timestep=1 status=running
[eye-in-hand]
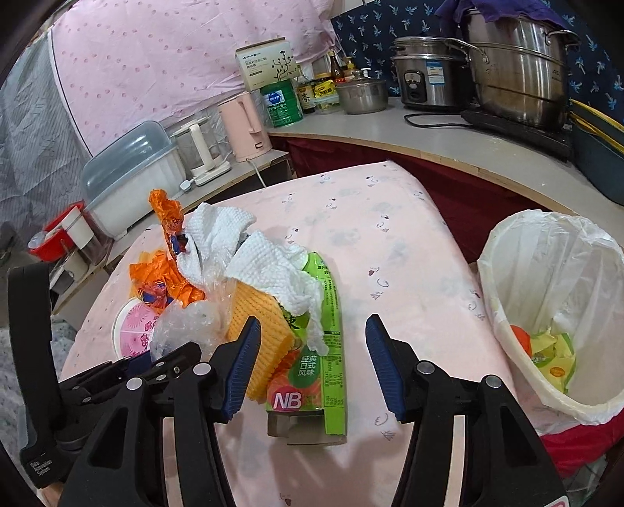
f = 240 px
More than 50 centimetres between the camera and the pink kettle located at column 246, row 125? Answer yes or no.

Yes.

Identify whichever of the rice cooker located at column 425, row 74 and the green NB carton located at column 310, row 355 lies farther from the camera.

The rice cooker.

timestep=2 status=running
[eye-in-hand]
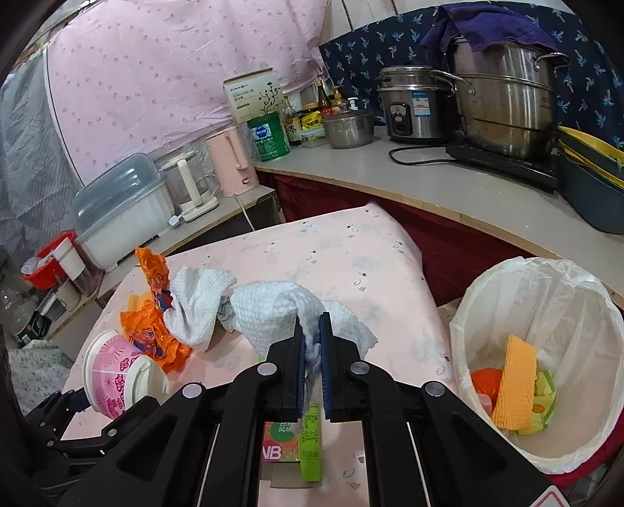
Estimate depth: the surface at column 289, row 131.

96.3 centimetres.

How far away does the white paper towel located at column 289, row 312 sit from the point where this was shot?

12.4 centimetres.

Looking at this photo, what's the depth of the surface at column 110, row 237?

58.8 centimetres.

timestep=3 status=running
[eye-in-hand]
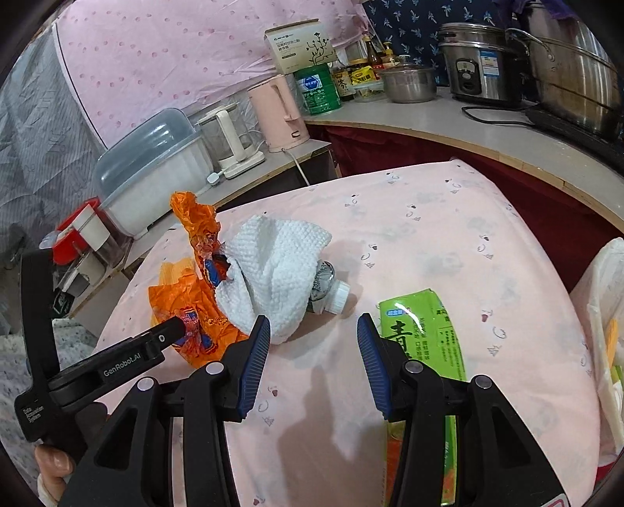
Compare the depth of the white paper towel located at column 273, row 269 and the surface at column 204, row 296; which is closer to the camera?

The white paper towel located at column 273, row 269.

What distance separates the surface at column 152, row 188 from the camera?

57.0 centimetres.

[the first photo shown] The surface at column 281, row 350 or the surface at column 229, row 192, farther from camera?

The surface at column 229, row 192.

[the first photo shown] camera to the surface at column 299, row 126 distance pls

74.0 centimetres.

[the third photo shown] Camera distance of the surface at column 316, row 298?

17.4 centimetres.

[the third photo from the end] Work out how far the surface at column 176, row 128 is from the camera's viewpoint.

75.2 centimetres.

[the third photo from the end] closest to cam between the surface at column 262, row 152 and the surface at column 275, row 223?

The surface at column 275, row 223.

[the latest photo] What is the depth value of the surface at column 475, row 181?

26.6 centimetres.

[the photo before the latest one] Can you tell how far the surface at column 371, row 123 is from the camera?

70.5 centimetres.

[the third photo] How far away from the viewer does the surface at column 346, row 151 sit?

75.5 centimetres.

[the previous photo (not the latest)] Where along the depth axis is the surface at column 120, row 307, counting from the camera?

40.9 centimetres.

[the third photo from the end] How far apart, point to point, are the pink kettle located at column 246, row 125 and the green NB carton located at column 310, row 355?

79.3 centimetres.

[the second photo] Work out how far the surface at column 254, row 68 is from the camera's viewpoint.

82.5 centimetres.

